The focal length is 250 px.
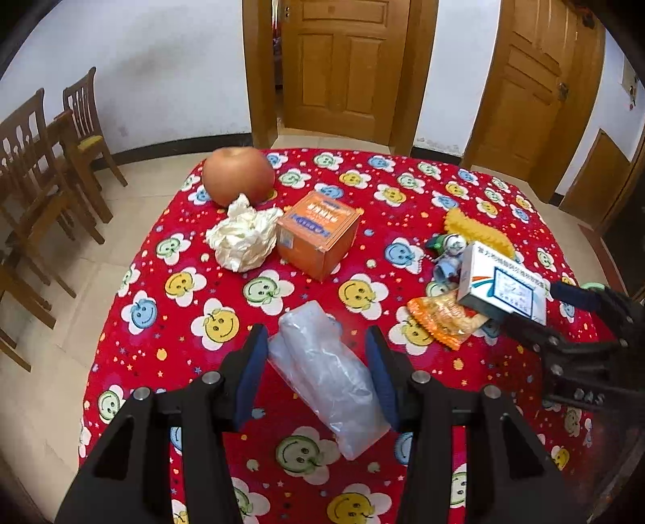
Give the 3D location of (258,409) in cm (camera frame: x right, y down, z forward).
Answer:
(-3.8, 9.0, 13.4)

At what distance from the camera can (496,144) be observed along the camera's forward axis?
1.310 m

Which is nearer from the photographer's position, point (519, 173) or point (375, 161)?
point (375, 161)

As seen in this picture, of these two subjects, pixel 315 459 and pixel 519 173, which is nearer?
pixel 315 459

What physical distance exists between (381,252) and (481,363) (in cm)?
12.8

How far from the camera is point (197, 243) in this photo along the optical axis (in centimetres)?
21.4

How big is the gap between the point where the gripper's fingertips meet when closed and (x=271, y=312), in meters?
0.056

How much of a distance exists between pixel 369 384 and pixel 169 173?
169.3 centimetres

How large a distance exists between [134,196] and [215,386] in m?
1.658

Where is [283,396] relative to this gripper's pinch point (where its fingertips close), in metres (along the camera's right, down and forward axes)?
(-0.022, 0.047, 0.010)

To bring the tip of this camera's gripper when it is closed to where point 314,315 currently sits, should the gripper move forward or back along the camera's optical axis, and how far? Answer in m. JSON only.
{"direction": "back", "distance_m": 0.023}

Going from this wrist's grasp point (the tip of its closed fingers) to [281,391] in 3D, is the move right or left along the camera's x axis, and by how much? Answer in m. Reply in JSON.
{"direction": "left", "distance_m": 0.024}

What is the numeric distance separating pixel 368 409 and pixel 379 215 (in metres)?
0.196

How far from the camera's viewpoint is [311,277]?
195 mm

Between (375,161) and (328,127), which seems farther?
(328,127)

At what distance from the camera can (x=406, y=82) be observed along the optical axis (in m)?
1.035

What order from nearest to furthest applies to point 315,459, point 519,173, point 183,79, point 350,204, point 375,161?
1. point 315,459
2. point 350,204
3. point 375,161
4. point 183,79
5. point 519,173

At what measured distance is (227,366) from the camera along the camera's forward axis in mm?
81

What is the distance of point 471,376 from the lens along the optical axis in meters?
0.145

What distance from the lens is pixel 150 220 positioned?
1.064 m

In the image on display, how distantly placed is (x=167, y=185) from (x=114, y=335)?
56.34 inches

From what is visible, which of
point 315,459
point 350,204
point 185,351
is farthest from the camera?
point 350,204

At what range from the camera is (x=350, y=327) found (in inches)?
6.72

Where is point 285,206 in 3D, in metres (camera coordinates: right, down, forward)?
(-0.035, -0.063, 0.252)

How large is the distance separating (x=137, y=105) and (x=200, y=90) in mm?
555

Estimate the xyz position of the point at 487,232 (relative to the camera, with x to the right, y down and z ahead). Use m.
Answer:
(0.165, -0.033, 0.202)

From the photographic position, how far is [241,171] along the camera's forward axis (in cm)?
21.5
